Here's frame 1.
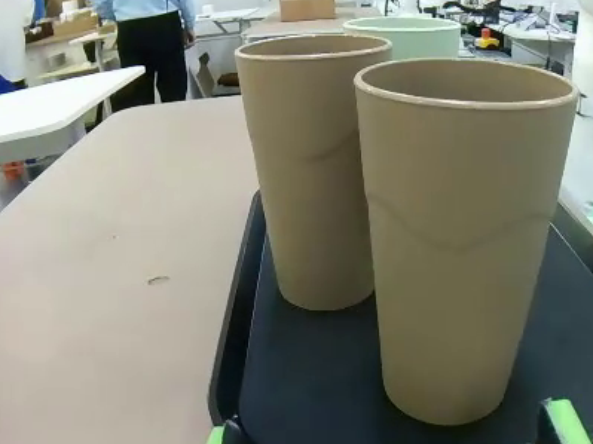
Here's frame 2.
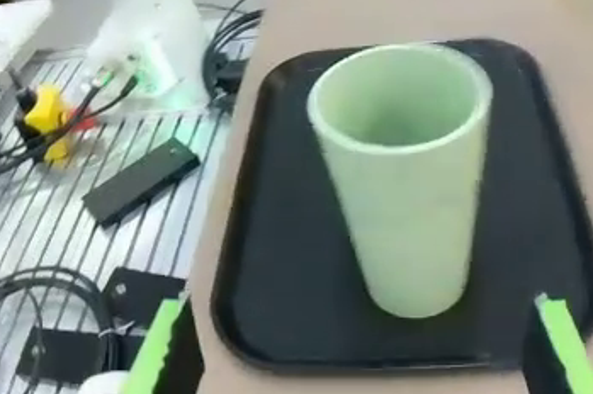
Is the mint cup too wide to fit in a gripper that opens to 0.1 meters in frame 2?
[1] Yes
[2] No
[2]
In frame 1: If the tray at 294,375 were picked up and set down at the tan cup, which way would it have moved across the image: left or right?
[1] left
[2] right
[2]
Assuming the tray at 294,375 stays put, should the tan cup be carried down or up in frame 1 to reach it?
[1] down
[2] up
[1]
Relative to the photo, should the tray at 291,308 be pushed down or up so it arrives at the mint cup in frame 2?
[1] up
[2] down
[1]
